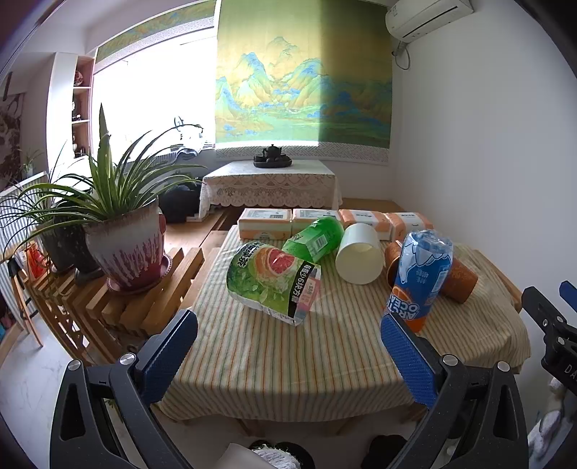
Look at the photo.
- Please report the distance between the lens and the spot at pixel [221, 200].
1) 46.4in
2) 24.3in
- 1)
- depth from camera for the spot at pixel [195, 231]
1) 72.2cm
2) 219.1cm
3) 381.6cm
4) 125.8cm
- 4)
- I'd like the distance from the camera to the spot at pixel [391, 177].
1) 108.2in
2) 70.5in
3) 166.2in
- 2)
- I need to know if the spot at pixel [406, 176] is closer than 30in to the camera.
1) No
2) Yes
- 1)
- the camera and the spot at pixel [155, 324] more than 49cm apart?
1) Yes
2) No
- 2)
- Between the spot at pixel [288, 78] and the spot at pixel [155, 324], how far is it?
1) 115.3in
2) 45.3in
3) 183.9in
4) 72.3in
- 4)
